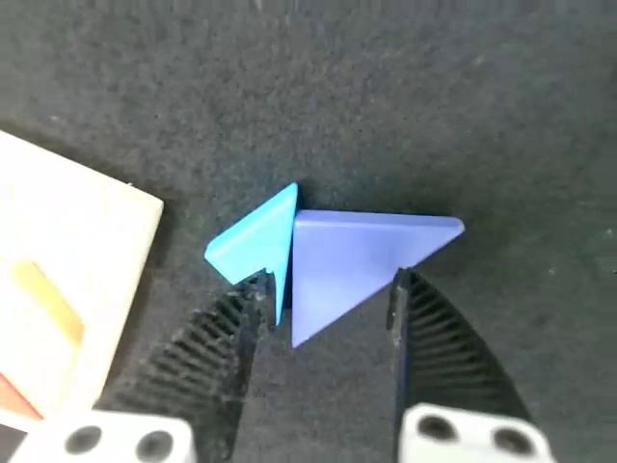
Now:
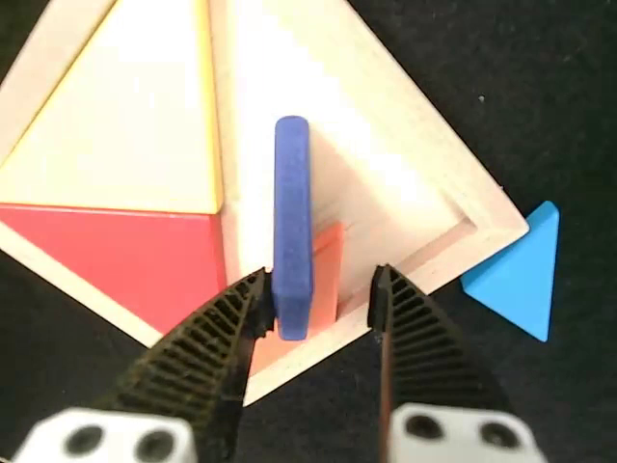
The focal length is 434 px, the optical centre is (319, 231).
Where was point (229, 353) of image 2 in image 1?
on the gripper
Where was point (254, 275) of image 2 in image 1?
on the gripper
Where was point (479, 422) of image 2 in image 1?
on the gripper
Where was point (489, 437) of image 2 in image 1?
on the gripper
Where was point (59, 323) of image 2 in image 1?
out of view
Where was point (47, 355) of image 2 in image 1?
out of view
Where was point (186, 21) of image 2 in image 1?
out of view
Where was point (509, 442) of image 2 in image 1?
on the gripper
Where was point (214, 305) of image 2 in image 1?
on the gripper
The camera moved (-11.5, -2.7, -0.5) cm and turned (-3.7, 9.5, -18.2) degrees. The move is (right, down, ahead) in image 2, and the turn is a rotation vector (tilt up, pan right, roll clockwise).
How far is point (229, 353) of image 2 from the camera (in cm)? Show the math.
Match in image 1: it moves with the camera, so can't triangulate
Depth ≈ 9.6 cm
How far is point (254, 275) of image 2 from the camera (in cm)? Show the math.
Match in image 1: it moves with the camera, so can't triangulate
Depth ≈ 12.3 cm
